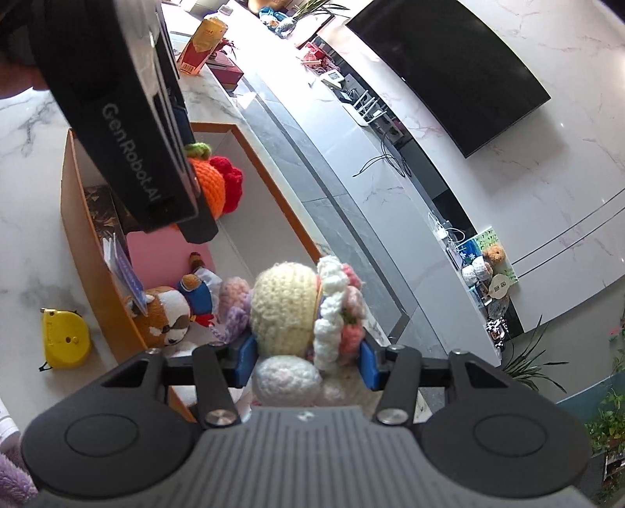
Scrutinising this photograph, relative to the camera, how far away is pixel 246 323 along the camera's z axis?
0.126m

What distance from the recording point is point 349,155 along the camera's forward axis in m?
1.638

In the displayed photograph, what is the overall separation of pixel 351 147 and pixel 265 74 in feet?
2.848

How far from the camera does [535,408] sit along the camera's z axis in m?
0.049

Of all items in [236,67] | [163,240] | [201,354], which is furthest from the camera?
[236,67]

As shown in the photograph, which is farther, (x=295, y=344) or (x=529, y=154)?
(x=529, y=154)

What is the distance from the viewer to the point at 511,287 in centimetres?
153.1

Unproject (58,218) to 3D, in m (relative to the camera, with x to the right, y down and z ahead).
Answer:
(-0.282, -0.053, 0.241)

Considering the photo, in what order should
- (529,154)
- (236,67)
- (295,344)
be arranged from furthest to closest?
(529,154)
(236,67)
(295,344)

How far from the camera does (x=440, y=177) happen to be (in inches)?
65.14

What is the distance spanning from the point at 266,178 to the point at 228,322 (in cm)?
24.6

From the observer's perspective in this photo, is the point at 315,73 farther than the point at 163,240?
Yes

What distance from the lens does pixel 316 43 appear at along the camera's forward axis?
172.8 cm

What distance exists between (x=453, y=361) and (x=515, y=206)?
1801mm

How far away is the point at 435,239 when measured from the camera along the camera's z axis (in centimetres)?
151.7

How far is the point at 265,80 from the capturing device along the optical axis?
176.5 centimetres

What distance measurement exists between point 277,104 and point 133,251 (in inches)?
70.36

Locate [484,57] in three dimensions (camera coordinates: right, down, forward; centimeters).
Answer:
(98.4, -115.4, 109.6)

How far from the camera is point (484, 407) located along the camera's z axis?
0.054m

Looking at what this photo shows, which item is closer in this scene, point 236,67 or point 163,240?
point 163,240

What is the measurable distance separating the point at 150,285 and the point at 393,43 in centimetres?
187.4

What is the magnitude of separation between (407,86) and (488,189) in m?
0.777

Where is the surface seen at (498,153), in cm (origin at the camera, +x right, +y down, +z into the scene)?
(111.1, -64.7, 135.4)
